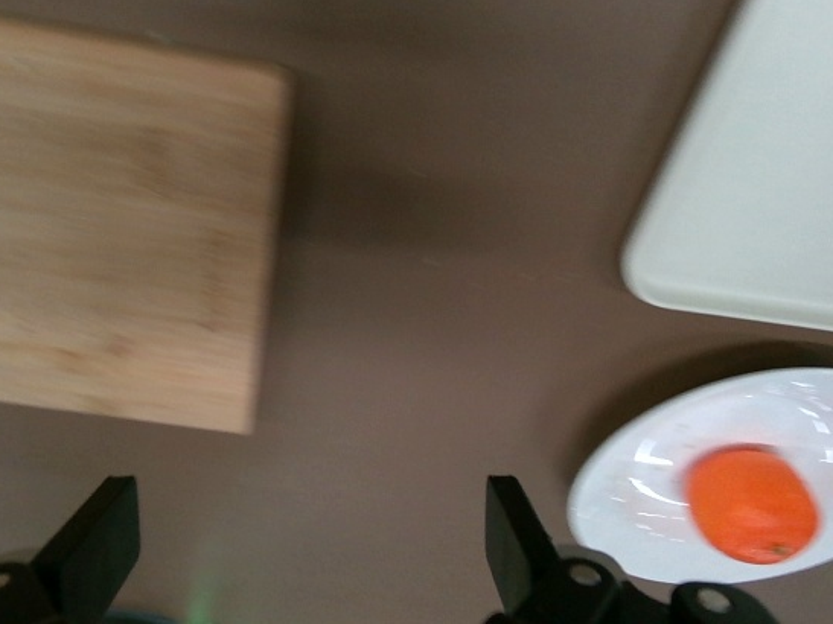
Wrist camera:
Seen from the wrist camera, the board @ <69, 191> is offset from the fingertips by 12.9 centimetres left.
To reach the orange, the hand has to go right.
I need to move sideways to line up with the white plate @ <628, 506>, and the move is 21.1 centimetres right.
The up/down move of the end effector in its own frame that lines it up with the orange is 10.6 centimetres down.
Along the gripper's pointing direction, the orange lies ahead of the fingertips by 19.0 centimetres.
